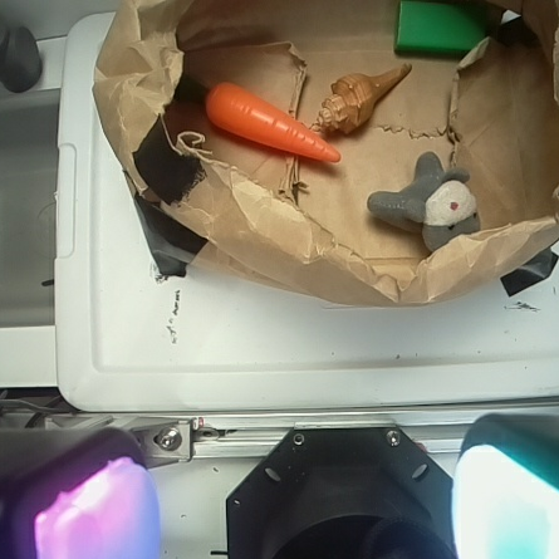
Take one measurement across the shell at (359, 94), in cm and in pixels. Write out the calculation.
Real size ≈ 2.8 cm
Opposite edges: (340, 78), (374, 107)
Size in pixels = sqrt((374 - 340)^2 + (107 - 78)^2) = 45 px
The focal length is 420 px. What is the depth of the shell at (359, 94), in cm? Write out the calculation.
Depth = focal length * real size / size in pixels = 420 * 2.8 / 45 = 26.1 cm
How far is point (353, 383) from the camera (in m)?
0.275
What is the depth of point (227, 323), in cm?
28.0
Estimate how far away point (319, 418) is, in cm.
27.3
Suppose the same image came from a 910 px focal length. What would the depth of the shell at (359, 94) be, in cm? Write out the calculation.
Depth = focal length * real size / size in pixels = 910 * 2.8 / 45 = 56.6 cm
